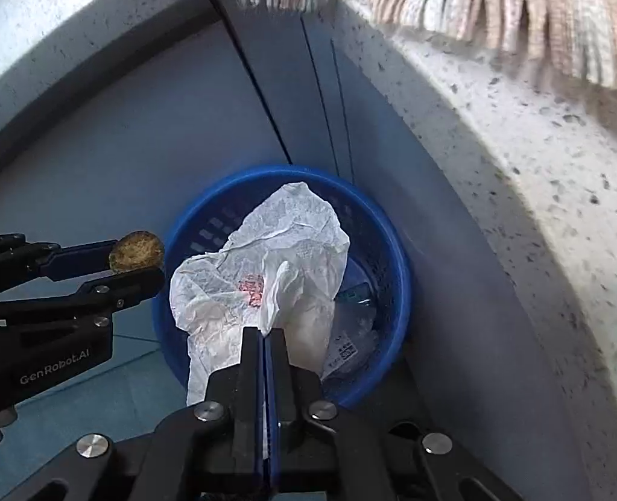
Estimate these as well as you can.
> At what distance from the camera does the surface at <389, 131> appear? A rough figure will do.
21 centimeters
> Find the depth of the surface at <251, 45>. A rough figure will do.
24 centimeters
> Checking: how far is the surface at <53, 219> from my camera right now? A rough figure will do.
29 centimeters
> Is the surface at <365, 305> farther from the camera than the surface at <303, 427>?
Yes
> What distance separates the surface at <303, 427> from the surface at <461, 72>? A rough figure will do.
10 centimeters
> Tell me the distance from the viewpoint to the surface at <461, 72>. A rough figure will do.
9 centimeters
